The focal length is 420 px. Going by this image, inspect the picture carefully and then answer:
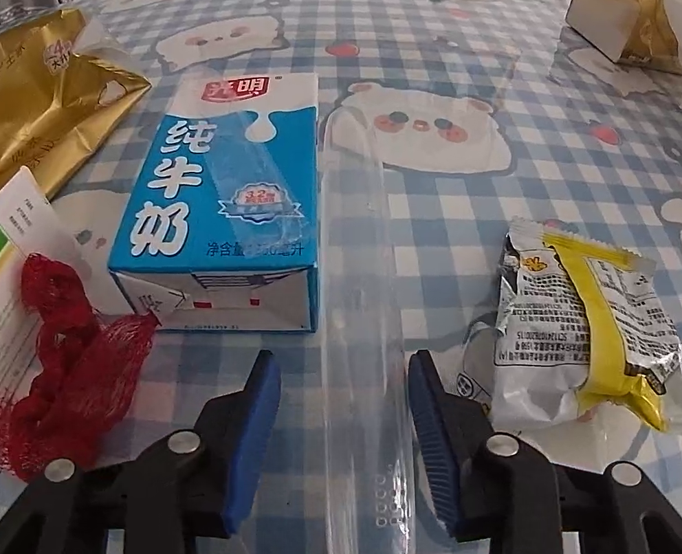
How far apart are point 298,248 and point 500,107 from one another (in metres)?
0.185

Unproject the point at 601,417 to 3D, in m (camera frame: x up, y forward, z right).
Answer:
(-0.054, 0.130, 0.096)

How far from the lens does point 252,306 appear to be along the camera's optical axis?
0.433 ft

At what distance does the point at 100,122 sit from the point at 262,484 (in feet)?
0.673

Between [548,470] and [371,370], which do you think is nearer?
[548,470]

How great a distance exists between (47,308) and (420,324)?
0.132 m

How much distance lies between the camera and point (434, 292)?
159mm

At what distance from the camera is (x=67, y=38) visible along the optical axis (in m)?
0.183

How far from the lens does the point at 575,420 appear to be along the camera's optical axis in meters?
0.130

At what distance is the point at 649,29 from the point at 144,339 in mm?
437

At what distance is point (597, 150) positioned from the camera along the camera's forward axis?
21.5 cm

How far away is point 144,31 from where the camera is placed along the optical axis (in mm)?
293

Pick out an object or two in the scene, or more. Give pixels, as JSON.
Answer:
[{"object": "clear plastic case", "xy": [362, 362]}]

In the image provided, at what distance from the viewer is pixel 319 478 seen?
0.399 feet

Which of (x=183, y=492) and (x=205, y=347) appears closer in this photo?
(x=183, y=492)

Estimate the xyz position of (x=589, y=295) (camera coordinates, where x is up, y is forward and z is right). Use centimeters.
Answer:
(-0.7, 12.3, 8.2)

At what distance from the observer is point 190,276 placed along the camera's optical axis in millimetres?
117
